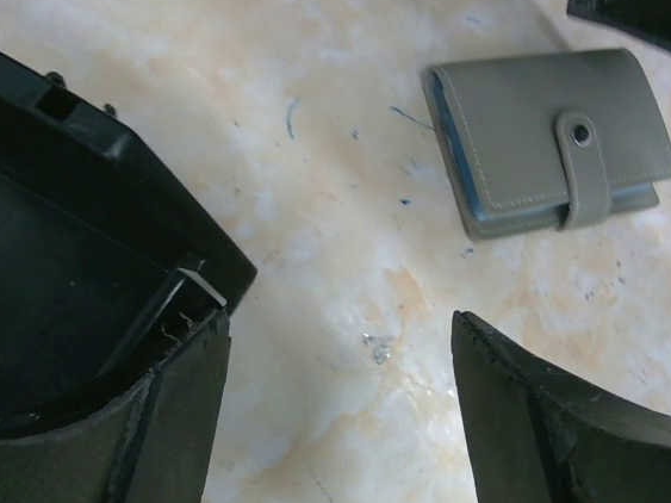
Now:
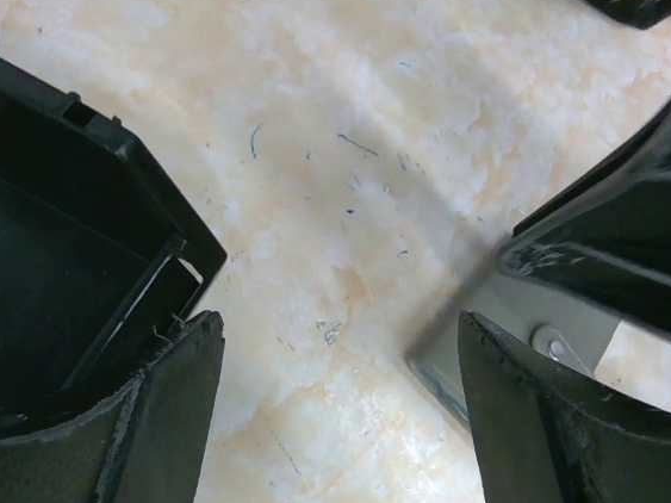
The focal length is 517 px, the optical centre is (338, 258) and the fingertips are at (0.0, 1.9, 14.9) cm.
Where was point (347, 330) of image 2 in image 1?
[400, 346]
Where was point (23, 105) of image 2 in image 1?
out of view
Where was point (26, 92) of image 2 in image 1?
out of view
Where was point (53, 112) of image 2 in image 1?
[22, 101]
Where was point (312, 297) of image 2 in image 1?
[359, 306]
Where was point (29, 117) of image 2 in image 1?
[1, 105]
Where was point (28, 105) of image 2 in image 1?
out of view
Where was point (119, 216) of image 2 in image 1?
[127, 218]
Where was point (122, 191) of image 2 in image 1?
[122, 196]
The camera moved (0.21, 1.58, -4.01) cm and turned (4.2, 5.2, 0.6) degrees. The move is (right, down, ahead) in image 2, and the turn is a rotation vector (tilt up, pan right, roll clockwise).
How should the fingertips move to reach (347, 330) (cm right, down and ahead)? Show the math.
Same point in image 1: (400, 346)
Lens distortion: small
Corrected for the turn = (400, 346) rotated by (-4.2, -5.2, -0.6) degrees = (354, 384)
Disparity in y = 384 - 330 = 54 px
Pixels from centre = 384 - 258 = 126 px
Depth = (focal length × move down - pixels from centre × move ahead) / disparity = (517 × 1.58 - 126 × (-4.01)) / 54 = (816.86 - (-505.26)) / 54 = 1322.12 / 54 = 24.5 cm
Right of the camera = (x - centre x) × depth / focal length = (347 - 338) × 24.5 / 517 = 0.4 cm
Down from the camera = (y - centre y) × depth / focal length = (330 - 258) × 24.5 / 517 = 3.4 cm
From the fingertips = (right, down, depth) - fingertips = (0.4, 3.4, 24.5) - (0.0, 1.9, 14.9) = (0.4, 1.5, 9.6) cm
If I closed now, would that point be between the fingertips? no
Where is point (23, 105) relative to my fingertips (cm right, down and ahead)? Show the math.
Same point in image 1: out of view, so can't triangulate
Estimated depth ≈ 14.2 cm
Right of the camera ≈ -8.8 cm
Down from the camera ≈ -4.3 cm
From the fingertips = (right, down, depth) - fingertips = (-8.8, -4.3, 14.2) - (0.0, 1.9, 14.9) = (-8.8, -6.2, -0.7) cm
If I closed now, would that point be between the fingertips? no
